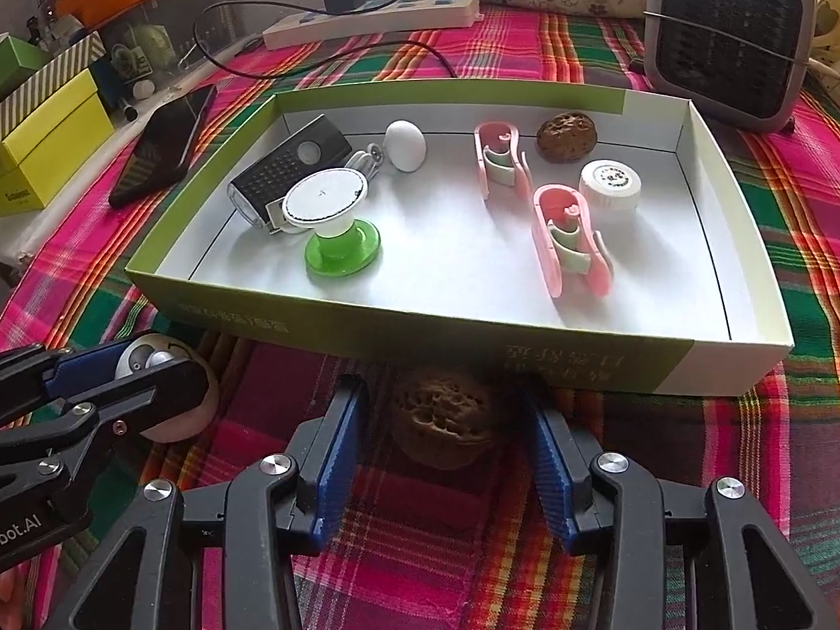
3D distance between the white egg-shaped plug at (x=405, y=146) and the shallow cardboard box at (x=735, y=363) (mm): 164
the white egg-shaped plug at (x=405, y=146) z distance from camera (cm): 18.8
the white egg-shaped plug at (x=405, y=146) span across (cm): 2.1
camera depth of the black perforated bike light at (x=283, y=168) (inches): 7.2
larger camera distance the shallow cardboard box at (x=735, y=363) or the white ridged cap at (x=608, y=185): white ridged cap
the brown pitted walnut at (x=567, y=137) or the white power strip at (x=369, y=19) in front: brown pitted walnut
